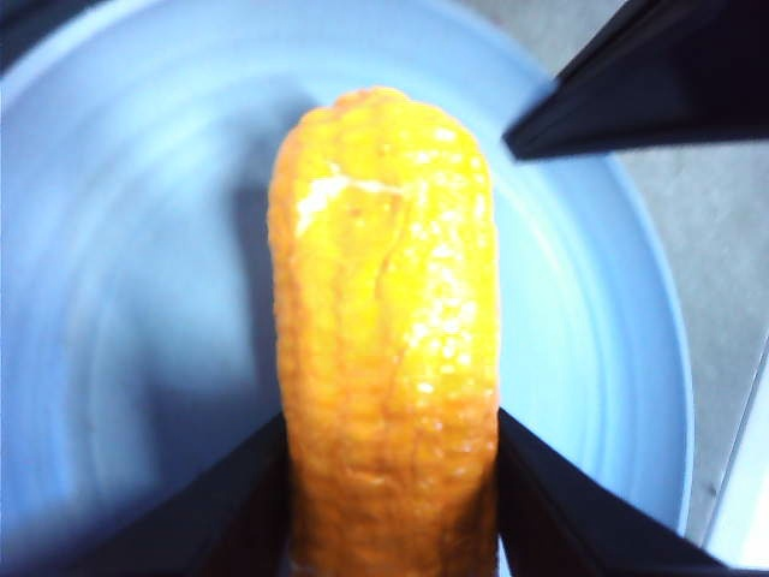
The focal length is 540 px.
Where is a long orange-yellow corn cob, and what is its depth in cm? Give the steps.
Pixel: (382, 235)
Edges: (278, 338), (498, 329)
Apparent size = sqrt((498 - 278)**2 + (338 - 329)**2) = 220 px
Real size ~ 4.1 cm
Depth = focal length * real size / apparent size = 540 * 4.1 / 220 = 10.1 cm
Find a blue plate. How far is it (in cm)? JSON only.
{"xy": [148, 117], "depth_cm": 13.2}
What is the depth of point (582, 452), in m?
0.19
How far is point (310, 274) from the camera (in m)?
0.10
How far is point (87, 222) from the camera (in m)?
0.12
